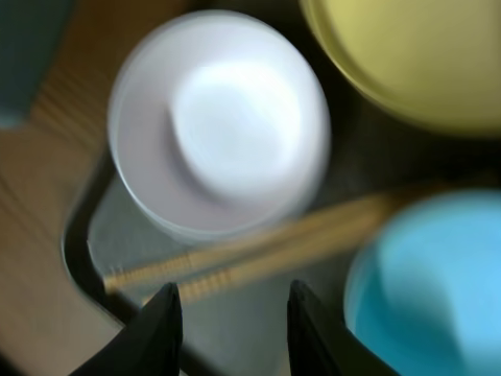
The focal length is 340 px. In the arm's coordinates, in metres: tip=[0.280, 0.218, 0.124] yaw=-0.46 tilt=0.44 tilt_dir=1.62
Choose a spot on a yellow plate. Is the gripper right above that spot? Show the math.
Yellow plate: pixel (454, 61)
Spot straight below the gripper: (273, 230)
Gap right in the image ≈ 0.101 m
Gap up in the image ≈ 0.102 m
Image right, in the arm's axes = (cos(yaw), sin(yaw)) = (cos(-0.46), sin(-0.46)) = (0.896, -0.444)
Image up, in the arm's axes = (-sin(yaw), cos(yaw)) = (0.444, 0.896)
Move = gap right × image right + gap up × image up = 0.101 × (0.896, -0.444) + 0.102 × (0.444, 0.896) = (0.136, 0.047) m
Goal = tip + move = (0.280, 0.218) + (0.136, 0.047) = (0.416, 0.265) m
Distance to move = √(0.136² + 0.047²) = 0.144 m
Lined up (within 0.02 m)? 0.144 ≥ 0.02, so no
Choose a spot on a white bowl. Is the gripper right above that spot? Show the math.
White bowl: pixel (220, 126)
Spot straight below the gripper: (273, 230)
Gap right in the image ≈ -0.034 m
Gap up in the image ≈ 0.068 m
Image right, in the arm's axes = (cos(yaw), sin(yaw)) = (cos(-0.46), sin(-0.46)) = (0.896, -0.444)
Image up, in the arm's axes = (-sin(yaw), cos(yaw)) = (0.444, 0.896)
Move = gap right × image right + gap up × image up = -0.034 × (0.896, -0.444) + 0.068 × (0.444, 0.896) = (0.000, 0.076) m
Goal = tip + move = (0.280, 0.218) + (0.000, 0.076) = (0.280, 0.294) m
Distance to move = √(0.000² + 0.076²) = 0.076 m
Lined up (within 0.02 m)? 0.076 ≥ 0.02, so no
